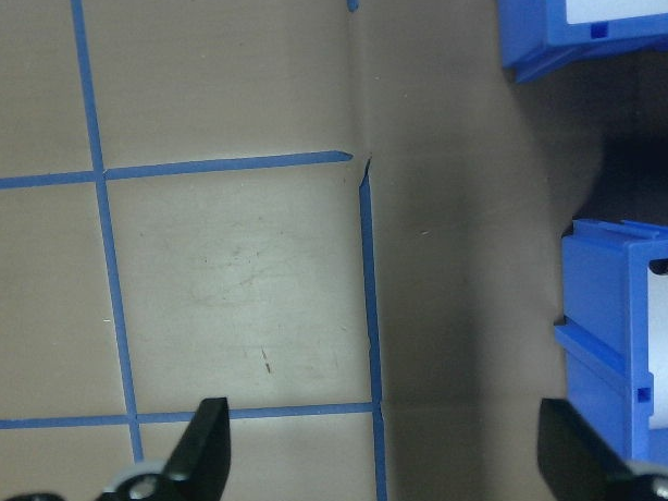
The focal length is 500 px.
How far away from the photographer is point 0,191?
475mm

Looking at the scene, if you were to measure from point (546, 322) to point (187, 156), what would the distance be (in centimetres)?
36.6

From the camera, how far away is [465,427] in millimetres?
489

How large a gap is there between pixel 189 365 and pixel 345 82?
0.30 m

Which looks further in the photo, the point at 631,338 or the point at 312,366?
the point at 312,366

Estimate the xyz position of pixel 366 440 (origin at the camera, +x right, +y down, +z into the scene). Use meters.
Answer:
(0.031, 0.187, 0.496)

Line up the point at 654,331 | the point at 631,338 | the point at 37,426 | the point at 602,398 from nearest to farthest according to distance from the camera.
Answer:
the point at 631,338 < the point at 602,398 < the point at 654,331 < the point at 37,426

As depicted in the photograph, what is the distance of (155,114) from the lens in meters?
0.46

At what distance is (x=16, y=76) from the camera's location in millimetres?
458

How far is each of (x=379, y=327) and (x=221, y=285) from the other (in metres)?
0.15

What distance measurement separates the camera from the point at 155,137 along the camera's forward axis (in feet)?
1.51

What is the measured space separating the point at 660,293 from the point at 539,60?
0.798 feet

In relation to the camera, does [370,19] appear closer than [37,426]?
Yes

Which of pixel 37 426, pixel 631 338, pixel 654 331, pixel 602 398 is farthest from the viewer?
pixel 37 426

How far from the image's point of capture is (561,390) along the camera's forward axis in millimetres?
479

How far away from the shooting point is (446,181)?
45.4 cm

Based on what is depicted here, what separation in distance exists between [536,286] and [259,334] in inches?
10.38

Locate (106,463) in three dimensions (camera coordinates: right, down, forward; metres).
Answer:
(-0.233, 0.217, 0.514)

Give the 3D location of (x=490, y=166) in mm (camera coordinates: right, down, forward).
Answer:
(140, -75, 450)

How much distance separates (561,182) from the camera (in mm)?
449

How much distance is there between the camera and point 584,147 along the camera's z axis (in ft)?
1.46

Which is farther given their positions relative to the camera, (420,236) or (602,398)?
(420,236)
